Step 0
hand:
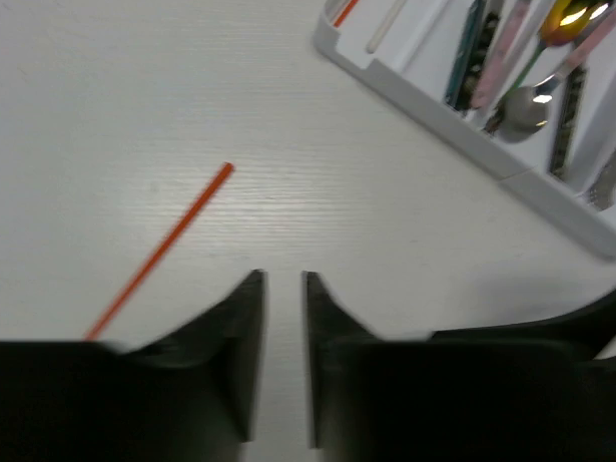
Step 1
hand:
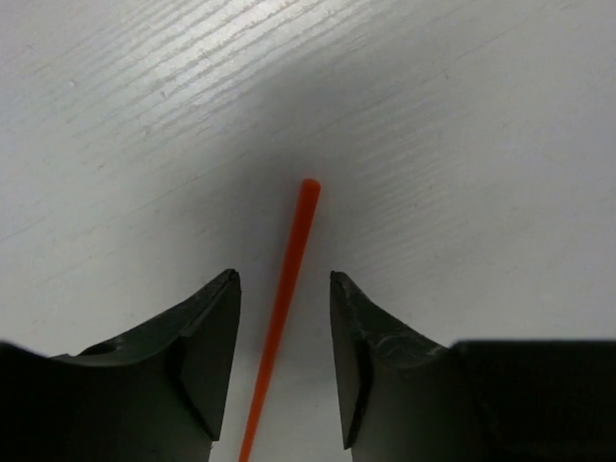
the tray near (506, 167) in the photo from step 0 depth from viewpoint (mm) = 336
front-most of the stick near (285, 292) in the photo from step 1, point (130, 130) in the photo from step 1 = point (130, 130) in the photo from step 1
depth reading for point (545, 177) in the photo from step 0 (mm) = 320
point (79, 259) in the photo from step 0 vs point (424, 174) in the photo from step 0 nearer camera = point (79, 259) in the photo from step 0
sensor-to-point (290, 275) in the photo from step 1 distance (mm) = 167
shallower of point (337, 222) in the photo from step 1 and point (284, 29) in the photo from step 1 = point (284, 29) in the photo from step 1
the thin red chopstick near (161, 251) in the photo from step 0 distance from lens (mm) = 298
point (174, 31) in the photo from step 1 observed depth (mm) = 130
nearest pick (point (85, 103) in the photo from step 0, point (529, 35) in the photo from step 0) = point (85, 103) in the photo from step 0
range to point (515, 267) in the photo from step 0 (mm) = 351
